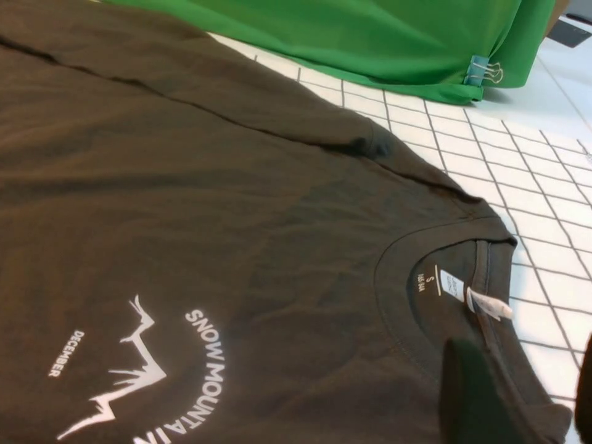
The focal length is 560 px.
<question>which one is more distant point 493,68 or point 7,26</question>
<answer>It's point 493,68.</answer>
<question>Work out whether point 27,111 or the collar at pixel 481,290 is the more distant one.</question>
<answer>The farther one is point 27,111.</answer>
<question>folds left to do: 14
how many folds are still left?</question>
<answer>There are 14 folds left.</answer>
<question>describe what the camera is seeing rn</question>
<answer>A dark T-shirt with a white mountain print lies on a white surface with a black grid, with green fabric held by a binder clip behind it and dark gripper fingers at the lower right.</answer>
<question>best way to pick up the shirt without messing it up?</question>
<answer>Pinch the fabric gently at both shoulders and lift slowly so it doesn't bunch up.</answer>
